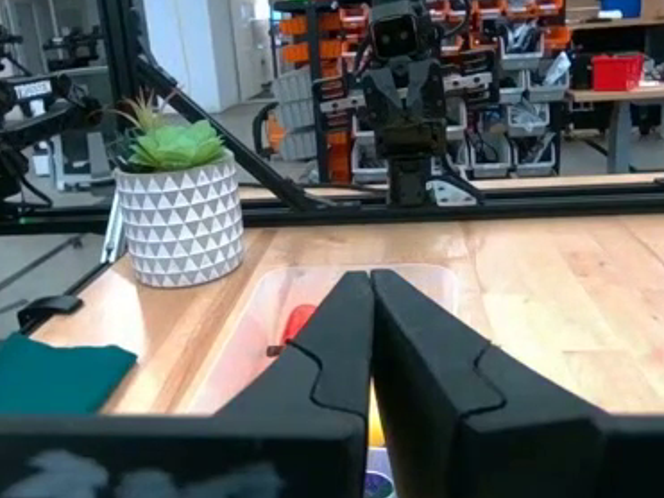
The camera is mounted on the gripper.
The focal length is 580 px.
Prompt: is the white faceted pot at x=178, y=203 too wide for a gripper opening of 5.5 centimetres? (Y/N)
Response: Y

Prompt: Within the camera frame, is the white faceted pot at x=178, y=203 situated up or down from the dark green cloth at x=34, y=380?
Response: up

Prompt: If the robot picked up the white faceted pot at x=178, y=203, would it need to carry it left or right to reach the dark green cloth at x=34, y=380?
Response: left

